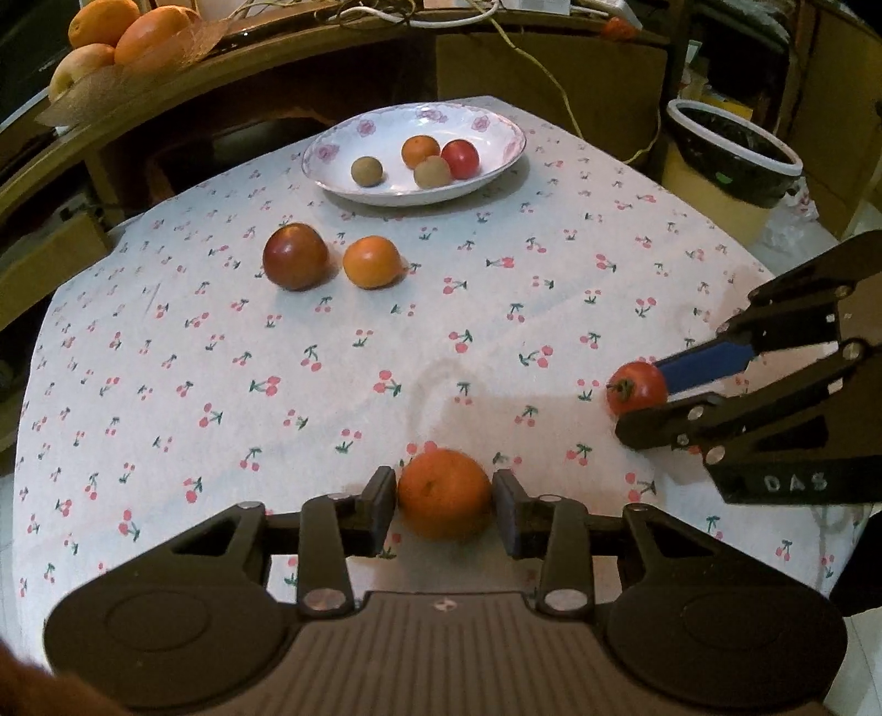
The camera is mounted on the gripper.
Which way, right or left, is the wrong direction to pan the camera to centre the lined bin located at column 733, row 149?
left
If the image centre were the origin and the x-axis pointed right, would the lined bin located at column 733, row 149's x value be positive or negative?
positive
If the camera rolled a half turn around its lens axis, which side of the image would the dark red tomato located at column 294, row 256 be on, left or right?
right
